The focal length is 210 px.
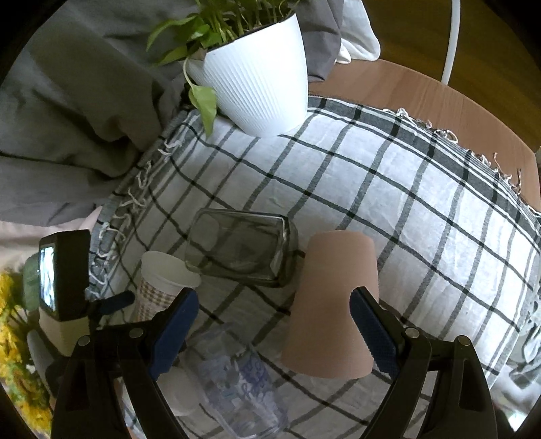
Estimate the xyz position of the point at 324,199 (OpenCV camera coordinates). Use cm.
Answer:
(5.5, -3.4, 22.0)

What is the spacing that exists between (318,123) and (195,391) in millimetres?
336

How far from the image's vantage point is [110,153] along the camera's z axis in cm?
24.2

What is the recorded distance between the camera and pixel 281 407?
142 mm

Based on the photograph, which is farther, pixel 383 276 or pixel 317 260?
pixel 383 276

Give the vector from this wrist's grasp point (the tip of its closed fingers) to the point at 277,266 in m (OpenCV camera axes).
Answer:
(0.002, -0.008, 0.035)

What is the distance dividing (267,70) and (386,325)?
0.733 feet

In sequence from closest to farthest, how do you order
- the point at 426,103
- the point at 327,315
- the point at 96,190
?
1. the point at 327,315
2. the point at 426,103
3. the point at 96,190

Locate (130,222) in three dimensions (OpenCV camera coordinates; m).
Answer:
(-0.252, -0.017, 0.305)

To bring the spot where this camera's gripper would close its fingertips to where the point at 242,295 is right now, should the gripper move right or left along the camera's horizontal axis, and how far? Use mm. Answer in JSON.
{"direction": "left", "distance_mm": 34}

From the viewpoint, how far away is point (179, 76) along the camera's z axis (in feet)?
0.903

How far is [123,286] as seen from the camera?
0.907ft

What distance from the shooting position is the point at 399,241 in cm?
18.3

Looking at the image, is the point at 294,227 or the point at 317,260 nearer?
the point at 317,260

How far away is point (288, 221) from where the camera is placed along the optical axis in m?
0.173

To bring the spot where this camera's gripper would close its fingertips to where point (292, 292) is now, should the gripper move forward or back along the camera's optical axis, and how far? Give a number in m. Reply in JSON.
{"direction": "forward", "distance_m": 0.072}

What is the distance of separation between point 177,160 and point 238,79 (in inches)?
7.70

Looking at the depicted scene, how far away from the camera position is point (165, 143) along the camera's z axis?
0.300 metres

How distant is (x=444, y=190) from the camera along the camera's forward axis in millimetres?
178

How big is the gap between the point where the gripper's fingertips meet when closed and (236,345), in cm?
7.0

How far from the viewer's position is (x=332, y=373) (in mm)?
107

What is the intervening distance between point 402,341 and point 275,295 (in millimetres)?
153

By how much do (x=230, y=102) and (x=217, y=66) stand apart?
6.2 cm

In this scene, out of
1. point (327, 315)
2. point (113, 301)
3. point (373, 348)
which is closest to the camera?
point (373, 348)

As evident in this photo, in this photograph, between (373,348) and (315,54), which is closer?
(373,348)

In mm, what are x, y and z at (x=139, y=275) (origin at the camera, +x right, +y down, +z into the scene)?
(-207, 68, 270)

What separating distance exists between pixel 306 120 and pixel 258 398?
32.7 cm
